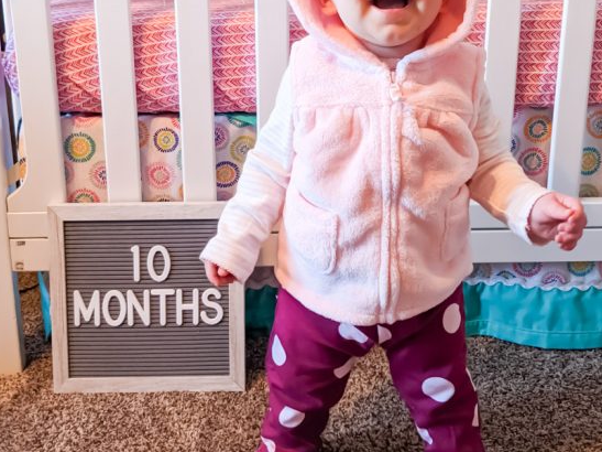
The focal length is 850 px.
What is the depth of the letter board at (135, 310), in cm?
108.5
